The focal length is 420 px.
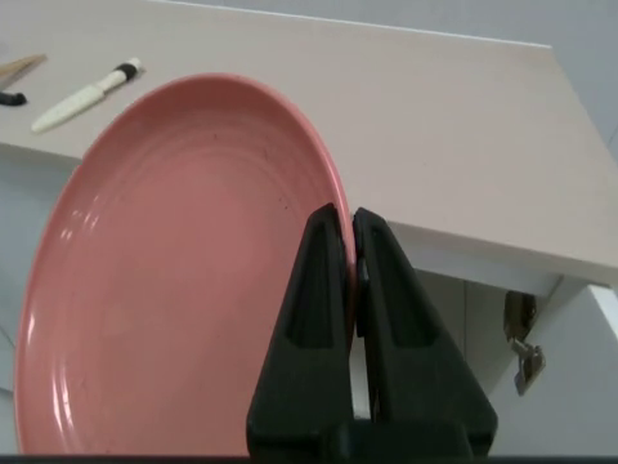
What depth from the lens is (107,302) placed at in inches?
7.32

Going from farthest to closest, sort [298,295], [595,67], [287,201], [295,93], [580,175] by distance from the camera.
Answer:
[595,67]
[295,93]
[580,175]
[287,201]
[298,295]

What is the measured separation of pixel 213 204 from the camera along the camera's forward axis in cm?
16.8

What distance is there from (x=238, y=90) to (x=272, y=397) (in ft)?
0.377

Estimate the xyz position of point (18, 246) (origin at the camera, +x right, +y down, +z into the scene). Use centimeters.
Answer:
(-36.8, 1.9, 53.2)

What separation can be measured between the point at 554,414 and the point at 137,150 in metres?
0.367

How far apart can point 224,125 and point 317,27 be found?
0.690 m

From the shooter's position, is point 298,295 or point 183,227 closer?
point 298,295

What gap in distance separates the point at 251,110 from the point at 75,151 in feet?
1.028

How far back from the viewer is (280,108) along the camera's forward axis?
0.137 meters

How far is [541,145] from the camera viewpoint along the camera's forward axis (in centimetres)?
44.0

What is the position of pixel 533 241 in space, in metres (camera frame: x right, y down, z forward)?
(0.169, 0.008, 0.312)

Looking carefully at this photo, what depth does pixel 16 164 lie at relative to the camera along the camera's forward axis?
1.403ft

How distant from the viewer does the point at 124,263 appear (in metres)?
0.185

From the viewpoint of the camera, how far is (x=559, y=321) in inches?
13.59

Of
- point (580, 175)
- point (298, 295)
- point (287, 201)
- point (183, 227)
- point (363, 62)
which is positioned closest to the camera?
point (298, 295)

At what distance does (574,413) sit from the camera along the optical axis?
0.311 metres

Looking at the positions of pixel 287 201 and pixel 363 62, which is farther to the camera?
pixel 363 62

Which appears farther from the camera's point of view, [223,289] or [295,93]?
[295,93]

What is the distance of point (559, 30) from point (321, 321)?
0.849 metres

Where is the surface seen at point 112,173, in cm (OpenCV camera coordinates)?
(-8.6, -2.6, 18.5)

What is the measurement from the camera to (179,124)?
0.564ft

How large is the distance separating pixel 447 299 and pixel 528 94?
35.9 cm
